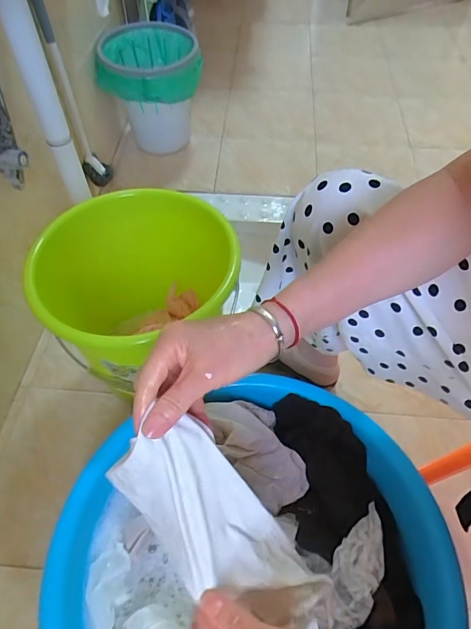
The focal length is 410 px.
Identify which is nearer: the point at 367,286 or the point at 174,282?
the point at 367,286

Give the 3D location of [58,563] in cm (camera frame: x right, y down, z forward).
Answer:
(-22.5, 31.6, 51.9)

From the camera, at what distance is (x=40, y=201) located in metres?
0.863

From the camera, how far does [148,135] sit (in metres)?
1.257

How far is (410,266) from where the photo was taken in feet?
1.116

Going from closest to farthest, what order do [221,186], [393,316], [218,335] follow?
1. [218,335]
2. [393,316]
3. [221,186]

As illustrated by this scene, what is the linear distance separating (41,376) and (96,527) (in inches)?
14.96

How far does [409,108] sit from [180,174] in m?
0.836

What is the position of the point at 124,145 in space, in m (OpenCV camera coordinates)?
(-0.338, -0.514, 1.247)

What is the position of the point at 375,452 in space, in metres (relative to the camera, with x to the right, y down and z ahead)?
(0.207, 0.204, 0.606)

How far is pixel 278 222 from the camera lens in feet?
3.724

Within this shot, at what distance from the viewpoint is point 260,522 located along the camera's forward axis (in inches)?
13.99

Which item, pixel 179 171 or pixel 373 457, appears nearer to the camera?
pixel 373 457

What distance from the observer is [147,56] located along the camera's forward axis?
46.28 inches

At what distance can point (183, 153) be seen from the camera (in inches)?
49.85

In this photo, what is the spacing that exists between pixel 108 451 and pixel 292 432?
0.896ft

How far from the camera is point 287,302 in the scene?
324 millimetres

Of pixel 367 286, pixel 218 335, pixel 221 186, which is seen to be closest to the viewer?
pixel 218 335

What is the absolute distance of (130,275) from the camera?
2.619 ft

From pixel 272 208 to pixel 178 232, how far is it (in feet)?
1.540

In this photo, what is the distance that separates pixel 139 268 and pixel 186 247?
10.2 cm

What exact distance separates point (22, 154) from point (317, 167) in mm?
934
